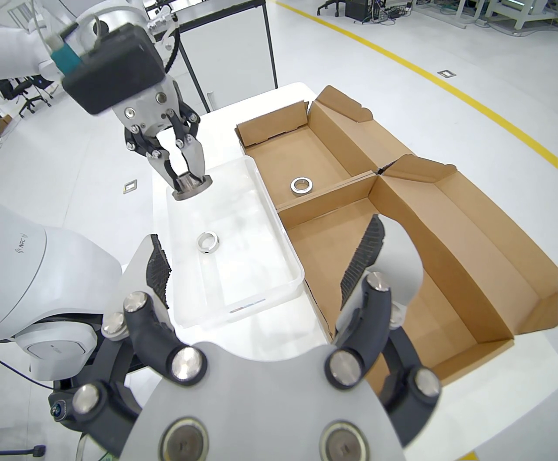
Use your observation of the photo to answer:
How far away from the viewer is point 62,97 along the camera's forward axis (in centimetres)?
345.6

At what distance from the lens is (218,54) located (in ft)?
2.83

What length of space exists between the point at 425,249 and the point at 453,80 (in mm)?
2327

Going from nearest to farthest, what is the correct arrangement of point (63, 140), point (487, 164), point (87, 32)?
point (87, 32) < point (487, 164) < point (63, 140)

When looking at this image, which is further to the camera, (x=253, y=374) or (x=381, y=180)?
(x=381, y=180)

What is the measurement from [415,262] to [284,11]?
17.140 feet

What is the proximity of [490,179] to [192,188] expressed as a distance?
169.2 centimetres

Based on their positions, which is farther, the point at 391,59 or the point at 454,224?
the point at 391,59

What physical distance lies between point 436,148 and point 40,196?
3369 mm

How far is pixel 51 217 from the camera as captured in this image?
66.59 inches

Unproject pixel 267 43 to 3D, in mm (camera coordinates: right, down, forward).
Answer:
(-4, -783, 889)

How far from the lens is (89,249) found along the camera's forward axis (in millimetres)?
441

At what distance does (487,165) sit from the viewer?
1.20 m

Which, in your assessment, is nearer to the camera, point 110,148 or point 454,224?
point 454,224

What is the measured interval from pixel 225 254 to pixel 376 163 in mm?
365

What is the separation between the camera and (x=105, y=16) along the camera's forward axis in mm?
183

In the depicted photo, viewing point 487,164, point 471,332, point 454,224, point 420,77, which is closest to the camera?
point 471,332

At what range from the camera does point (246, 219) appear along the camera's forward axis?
479 millimetres

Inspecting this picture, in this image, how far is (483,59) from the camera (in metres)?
1.78

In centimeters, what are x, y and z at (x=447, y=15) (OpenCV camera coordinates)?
(238.0, -273.3, 239.5)

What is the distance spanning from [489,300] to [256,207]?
0.43 m

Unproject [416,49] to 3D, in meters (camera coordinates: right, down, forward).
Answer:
(1.603, -1.863, 2.079)

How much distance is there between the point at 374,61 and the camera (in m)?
2.09
